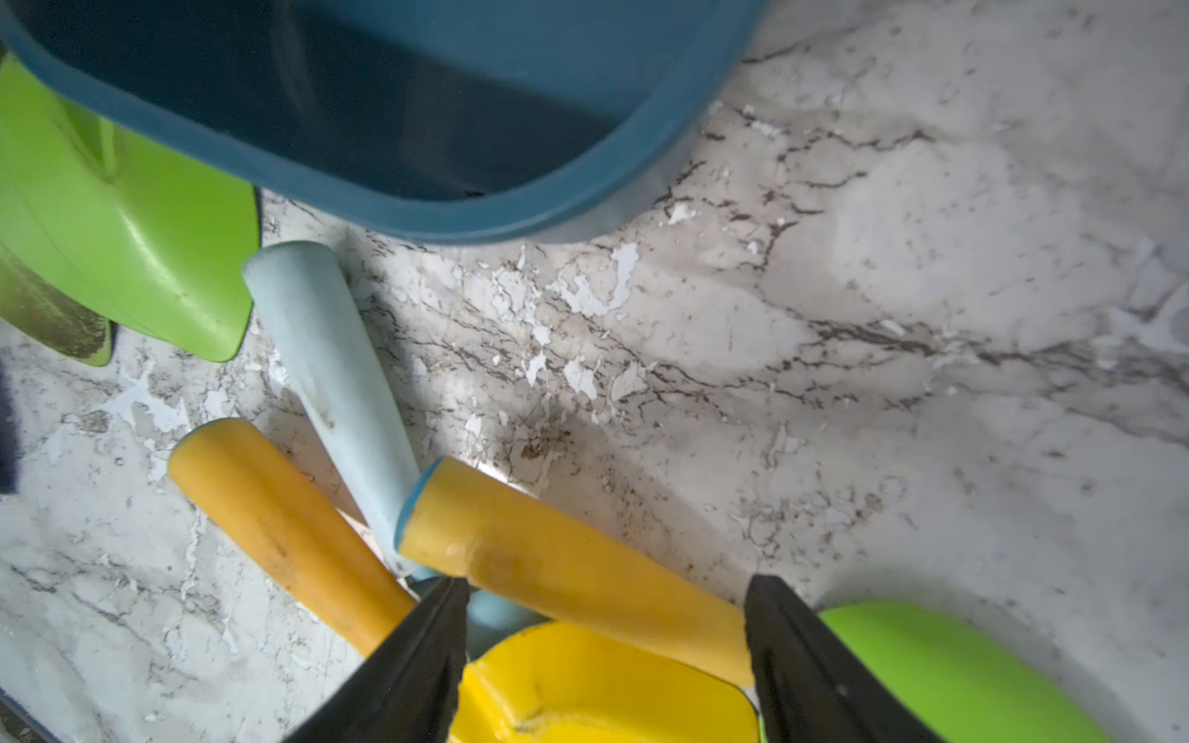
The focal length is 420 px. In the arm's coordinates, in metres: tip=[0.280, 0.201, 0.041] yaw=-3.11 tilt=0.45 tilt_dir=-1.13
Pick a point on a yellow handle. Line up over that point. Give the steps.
Yellow handle: pixel (566, 573)
Where the gripper would land: (609, 574)
Gap right in the picture ≈ -0.010 m
Gap up in the picture ≈ 0.002 m
Picture right, in the arm's axes = (cos(yaw), sin(yaw)) = (cos(-3.11), sin(-3.11)) = (-1.000, -0.032)
Picture up, in the arm's axes = (-sin(yaw), cos(yaw)) = (0.032, -1.000)
Move = gap right × picture right + gap up × picture up = -0.010 × (-1.000, -0.032) + 0.002 × (0.032, -1.000) = (0.010, -0.002) m
New position = tip + move = (0.280, 0.201) + (0.010, -0.002) = (0.290, 0.199) m
Length of the move = √(0.010² + (-0.002)²) = 0.010 m
Lined up to begin with (within 0.02 m)? 0.010 < 0.02, so yes
